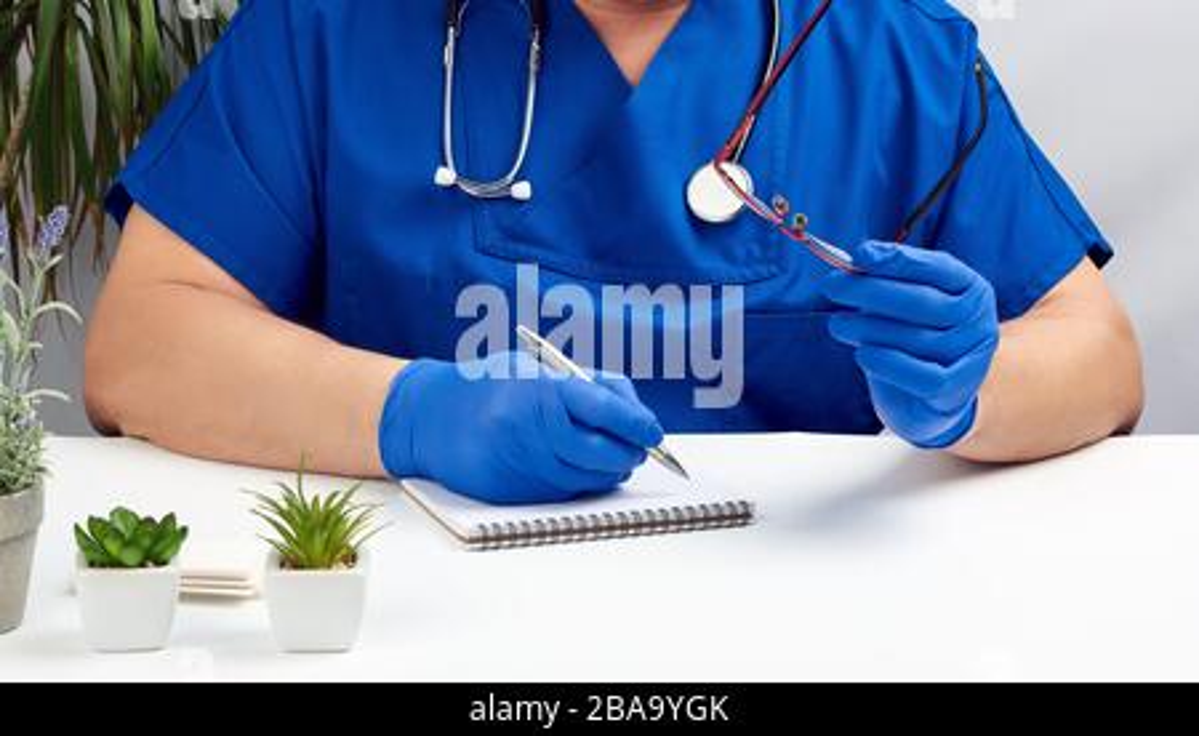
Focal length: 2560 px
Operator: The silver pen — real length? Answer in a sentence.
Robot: The estimated length of the silver pen is 0.14 metres.
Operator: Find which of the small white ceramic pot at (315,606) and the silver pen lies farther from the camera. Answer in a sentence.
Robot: Of the small white ceramic pot at (315,606) and the silver pen, the one with the larger depth is the silver pen.
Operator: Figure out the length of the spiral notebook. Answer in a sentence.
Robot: Measured end to end, the spiral notebook is approximately 0.20 metres.
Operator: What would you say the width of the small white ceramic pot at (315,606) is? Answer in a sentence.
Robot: From the image, the width of the small white ceramic pot at (315,606) is estimated at 0.05 metres.
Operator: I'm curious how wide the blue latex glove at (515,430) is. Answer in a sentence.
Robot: The blue latex glove at (515,430) measures 0.09 metres across.
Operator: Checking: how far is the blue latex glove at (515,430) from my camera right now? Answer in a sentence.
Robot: Seen from the camera, the blue latex glove at (515,430) lies at a depth of 1.51 metres.
